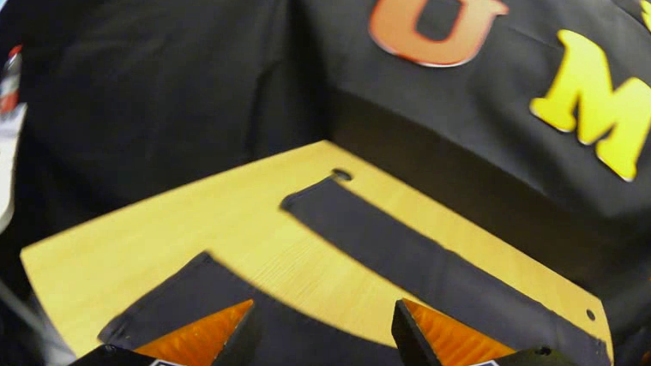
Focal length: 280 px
Along the camera's viewing axis, the point at [239, 202] is 40.8 cm out.
The point at [419, 157] sits 64.8 cm from the camera.
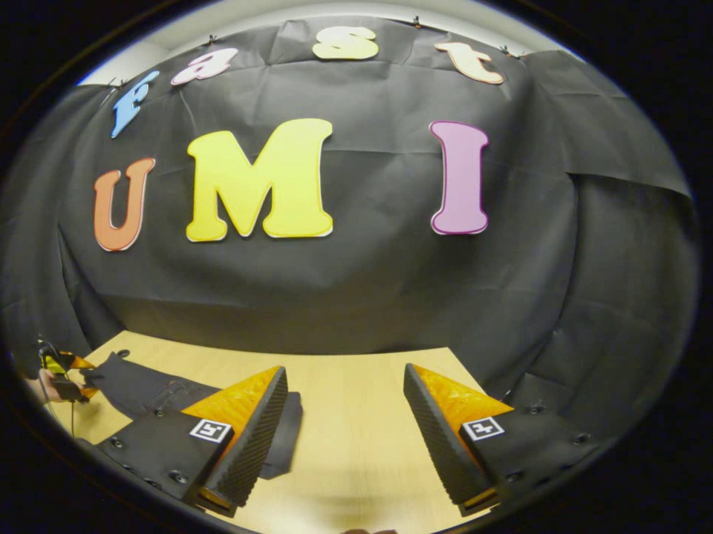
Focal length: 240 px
Along the camera's viewing axis, the point at [450, 274] is 61.7 cm out.
The point at [422, 386] sits 10.5 cm from the camera.
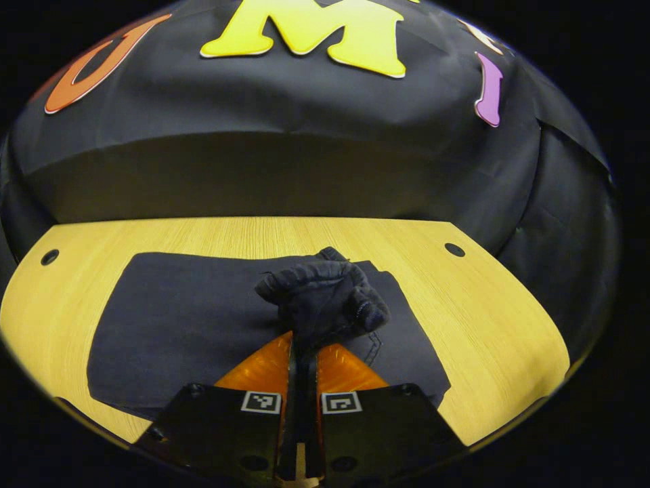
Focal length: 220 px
Along the camera's viewing axis, the wooden table at pixel [485, 318] is 24.4 cm out.
The point at [446, 120] sits 33.5 cm from the camera.
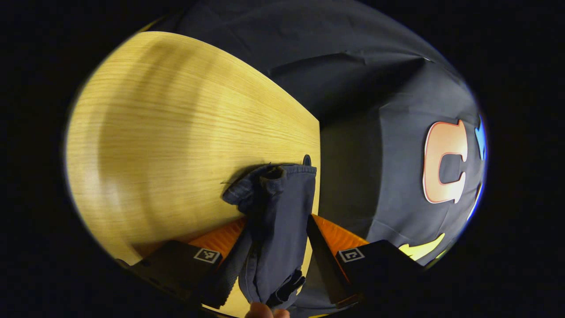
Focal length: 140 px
Along the camera's viewing axis, the light wooden table at pixel [176, 132] is 8.5 cm out.
The point at [204, 159] sits 10.8 cm from the camera.
